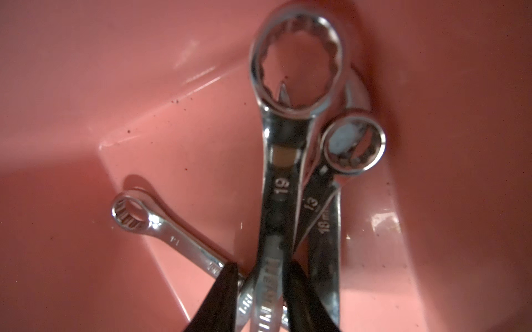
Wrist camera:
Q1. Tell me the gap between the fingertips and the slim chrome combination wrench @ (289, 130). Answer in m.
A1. Roughly 0.070 meters.

